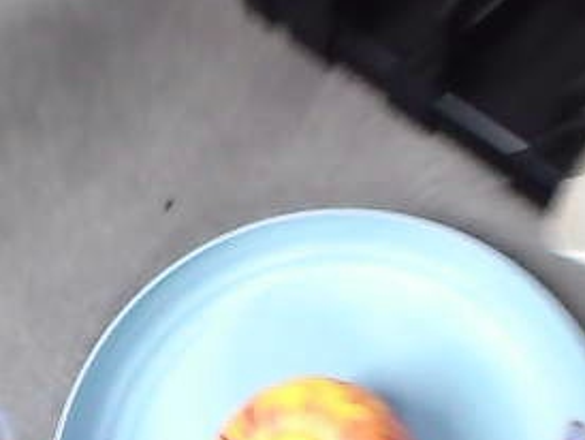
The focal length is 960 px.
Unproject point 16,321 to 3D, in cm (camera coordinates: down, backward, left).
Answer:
(4.1, -39.1, 11.3)

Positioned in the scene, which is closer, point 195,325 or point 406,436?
point 406,436

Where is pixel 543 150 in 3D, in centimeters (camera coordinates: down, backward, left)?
(-2.6, -36.0, -9.3)

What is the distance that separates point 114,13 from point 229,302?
0.157 metres

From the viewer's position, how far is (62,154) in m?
0.419

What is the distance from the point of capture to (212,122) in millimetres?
412

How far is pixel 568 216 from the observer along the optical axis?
298mm

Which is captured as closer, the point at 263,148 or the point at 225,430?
the point at 225,430

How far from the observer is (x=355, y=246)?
0.364 meters

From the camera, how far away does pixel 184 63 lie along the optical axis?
0.427 metres

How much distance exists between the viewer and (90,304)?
388 mm

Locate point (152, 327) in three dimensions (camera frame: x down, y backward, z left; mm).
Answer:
(41, -362, 53)

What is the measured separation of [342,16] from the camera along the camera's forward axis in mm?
390

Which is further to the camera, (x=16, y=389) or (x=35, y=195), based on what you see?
(x=35, y=195)

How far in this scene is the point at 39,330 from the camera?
1.271 feet

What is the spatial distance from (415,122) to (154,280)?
0.124 meters

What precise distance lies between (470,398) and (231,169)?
13.7 cm

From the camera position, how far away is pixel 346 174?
1.287 feet

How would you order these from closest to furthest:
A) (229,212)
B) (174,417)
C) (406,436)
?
(406,436), (174,417), (229,212)

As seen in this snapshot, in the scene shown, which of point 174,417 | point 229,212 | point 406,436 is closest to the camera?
point 406,436

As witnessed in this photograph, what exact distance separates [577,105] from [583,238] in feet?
0.361

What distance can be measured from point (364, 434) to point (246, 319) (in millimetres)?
103

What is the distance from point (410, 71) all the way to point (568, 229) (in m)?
0.109
